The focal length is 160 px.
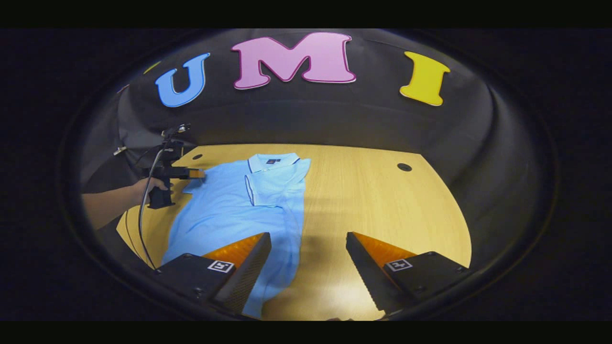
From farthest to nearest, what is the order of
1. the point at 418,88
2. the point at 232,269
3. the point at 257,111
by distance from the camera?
the point at 257,111, the point at 418,88, the point at 232,269

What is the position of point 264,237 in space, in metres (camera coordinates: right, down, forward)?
(-0.040, 0.066, 0.128)

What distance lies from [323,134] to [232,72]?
0.43 m

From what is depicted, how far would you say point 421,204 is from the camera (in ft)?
1.08

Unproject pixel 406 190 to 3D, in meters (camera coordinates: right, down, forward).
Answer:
(0.296, 0.049, 0.384)

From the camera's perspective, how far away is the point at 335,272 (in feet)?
0.71

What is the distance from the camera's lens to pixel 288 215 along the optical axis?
0.33 m

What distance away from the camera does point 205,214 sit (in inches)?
12.85

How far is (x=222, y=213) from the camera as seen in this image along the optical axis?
333 millimetres

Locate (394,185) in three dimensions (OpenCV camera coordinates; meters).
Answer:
(0.264, 0.034, 0.405)

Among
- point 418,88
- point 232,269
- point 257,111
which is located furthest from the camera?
point 257,111

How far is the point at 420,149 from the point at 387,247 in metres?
0.66

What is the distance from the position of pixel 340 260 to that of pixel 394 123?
0.53 metres

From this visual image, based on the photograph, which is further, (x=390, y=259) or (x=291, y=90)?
(x=291, y=90)

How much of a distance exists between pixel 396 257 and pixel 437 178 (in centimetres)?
55.3

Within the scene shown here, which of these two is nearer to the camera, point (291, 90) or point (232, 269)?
point (232, 269)

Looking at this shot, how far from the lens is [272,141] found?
0.62 meters

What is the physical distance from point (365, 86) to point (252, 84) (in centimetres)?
36.0

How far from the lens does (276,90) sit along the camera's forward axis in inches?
16.40

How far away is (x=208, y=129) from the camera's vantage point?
1.849 ft

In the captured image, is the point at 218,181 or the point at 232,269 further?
the point at 218,181

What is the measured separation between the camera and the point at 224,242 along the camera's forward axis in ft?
0.87

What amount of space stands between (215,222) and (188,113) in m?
0.55
